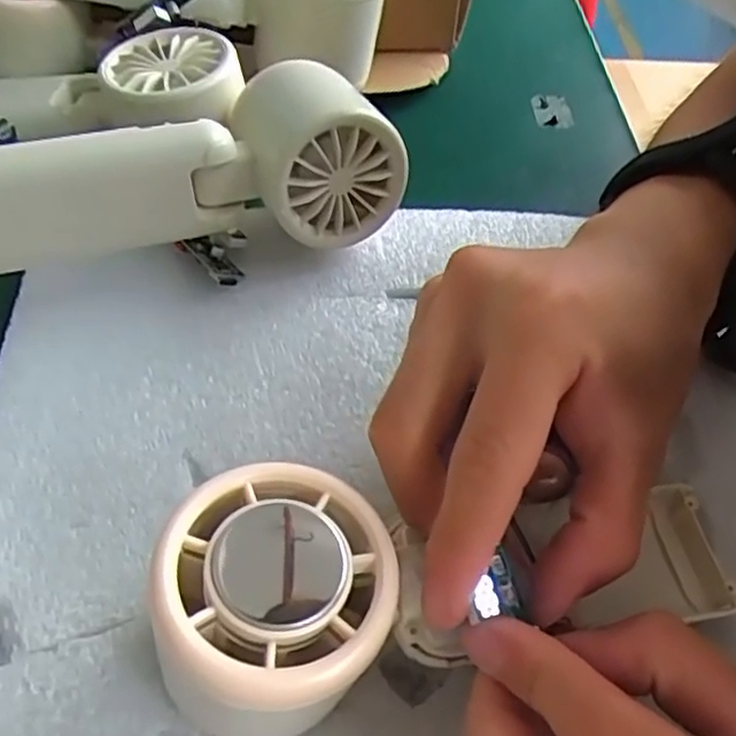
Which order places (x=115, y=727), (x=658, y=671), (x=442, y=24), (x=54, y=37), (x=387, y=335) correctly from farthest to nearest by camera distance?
(x=442, y=24)
(x=54, y=37)
(x=387, y=335)
(x=115, y=727)
(x=658, y=671)

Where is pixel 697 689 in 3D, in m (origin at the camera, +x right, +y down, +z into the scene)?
(0.072, 0.070, 0.150)

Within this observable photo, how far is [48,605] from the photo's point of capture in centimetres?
20.3

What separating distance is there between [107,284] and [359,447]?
0.376 feet

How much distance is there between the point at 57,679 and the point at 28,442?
0.259ft

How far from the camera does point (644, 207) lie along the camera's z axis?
9.59 inches

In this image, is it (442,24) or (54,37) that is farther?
(442,24)

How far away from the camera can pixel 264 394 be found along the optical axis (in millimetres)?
254

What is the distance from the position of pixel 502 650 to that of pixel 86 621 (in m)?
0.12

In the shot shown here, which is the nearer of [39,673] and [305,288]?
[39,673]

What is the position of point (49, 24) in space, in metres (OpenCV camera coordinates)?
(-0.137, -0.148, 0.326)

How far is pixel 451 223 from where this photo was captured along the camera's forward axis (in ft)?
1.03

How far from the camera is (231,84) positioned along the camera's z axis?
0.29 metres

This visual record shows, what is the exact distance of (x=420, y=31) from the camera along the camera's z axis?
1.281ft

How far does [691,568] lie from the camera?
0.22 meters

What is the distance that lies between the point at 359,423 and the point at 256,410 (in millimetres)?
36

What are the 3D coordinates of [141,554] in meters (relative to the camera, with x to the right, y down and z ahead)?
(-0.068, 0.056, 0.217)

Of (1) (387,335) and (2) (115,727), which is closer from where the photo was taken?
(2) (115,727)

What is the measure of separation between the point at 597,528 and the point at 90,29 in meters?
0.31

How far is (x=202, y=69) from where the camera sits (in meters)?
0.28

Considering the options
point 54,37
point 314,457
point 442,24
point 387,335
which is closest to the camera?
point 314,457

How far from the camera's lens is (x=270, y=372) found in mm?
261

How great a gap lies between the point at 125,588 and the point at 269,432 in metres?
0.07
